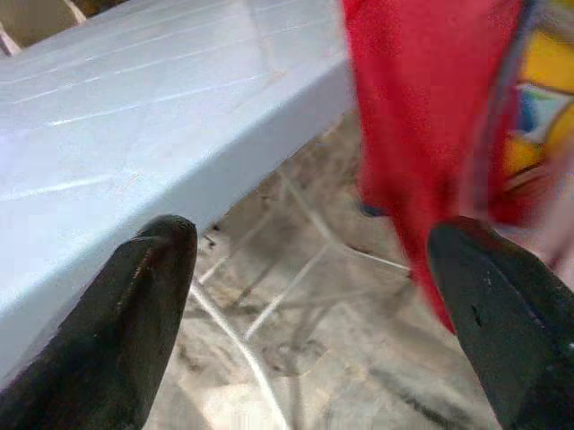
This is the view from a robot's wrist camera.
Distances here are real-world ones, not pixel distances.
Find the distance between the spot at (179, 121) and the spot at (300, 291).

Roughly 0.750 m

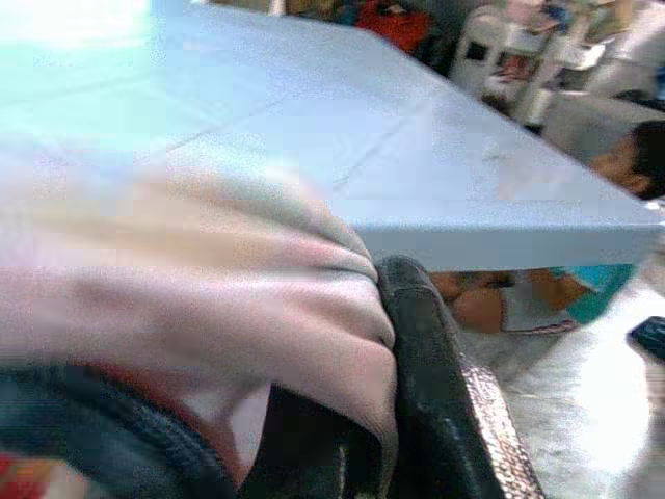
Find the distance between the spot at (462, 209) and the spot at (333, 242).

Roughly 0.259 m

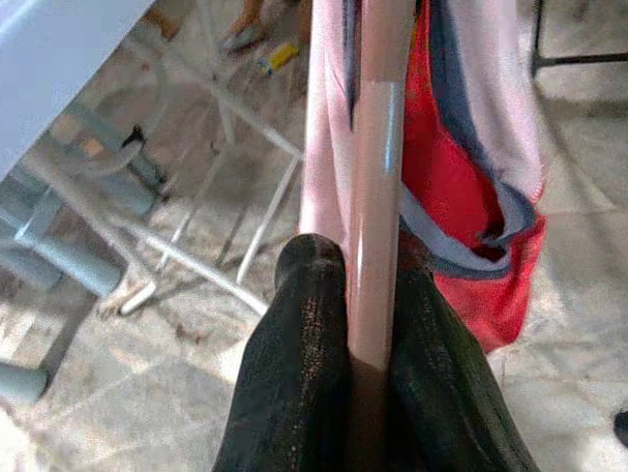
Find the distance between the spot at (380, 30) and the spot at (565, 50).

Roughly 1.154 m

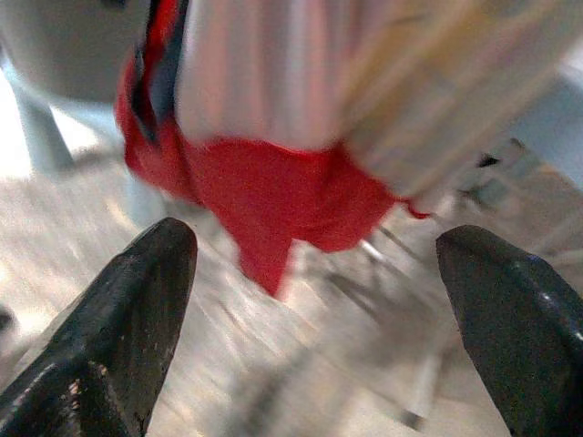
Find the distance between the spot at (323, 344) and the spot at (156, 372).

Roughly 0.787 m

